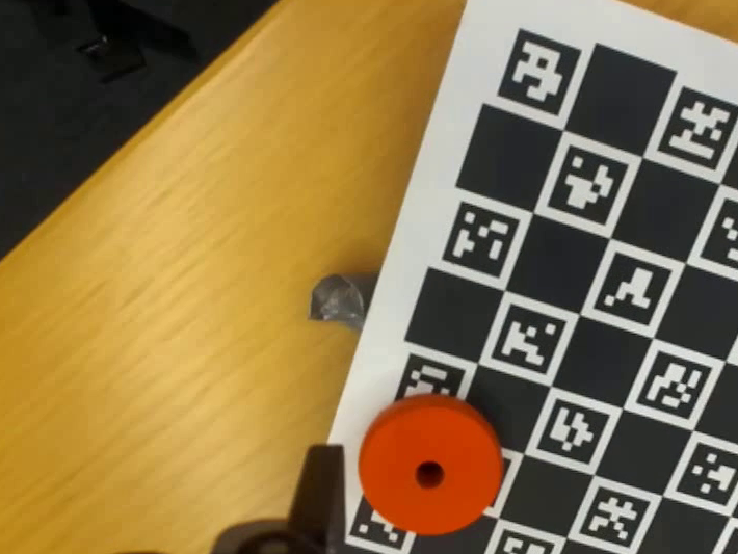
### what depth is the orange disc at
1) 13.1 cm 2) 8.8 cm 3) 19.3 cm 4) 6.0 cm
3

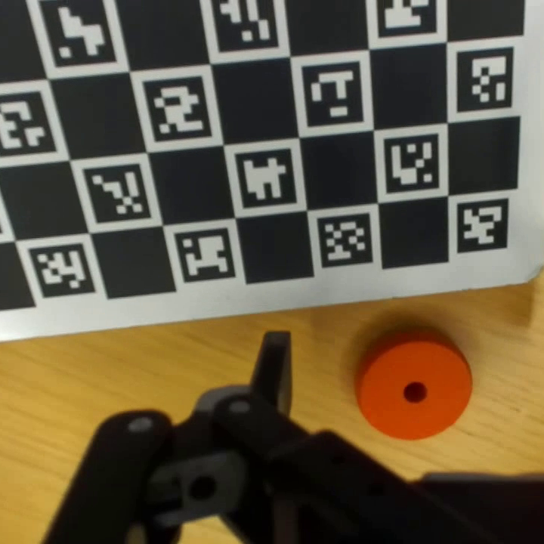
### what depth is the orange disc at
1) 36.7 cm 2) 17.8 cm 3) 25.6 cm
2

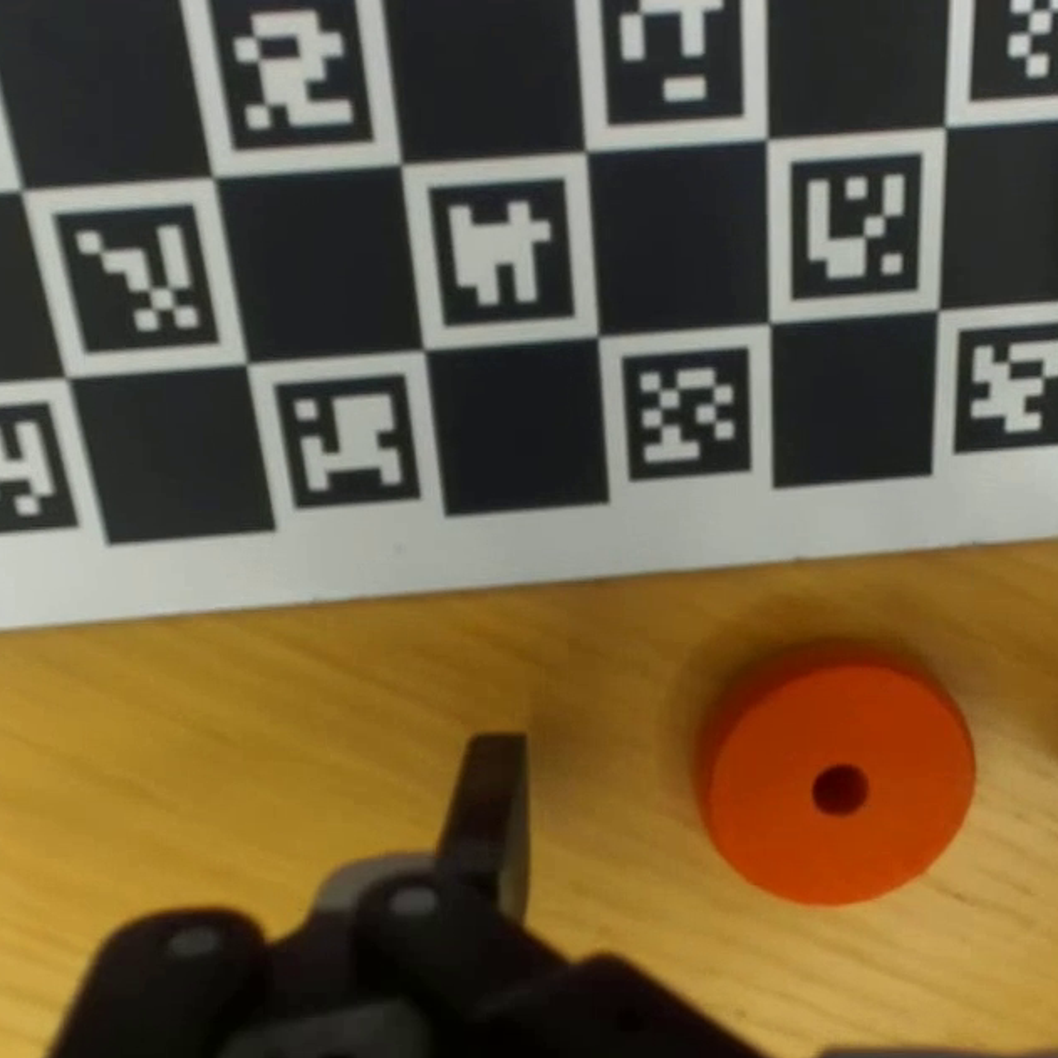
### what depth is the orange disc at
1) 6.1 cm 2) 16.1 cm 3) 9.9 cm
2

